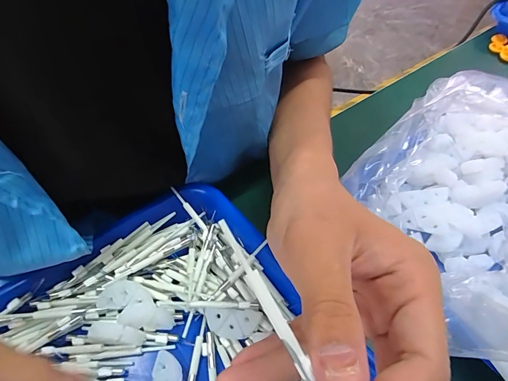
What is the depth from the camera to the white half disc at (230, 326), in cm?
23.4
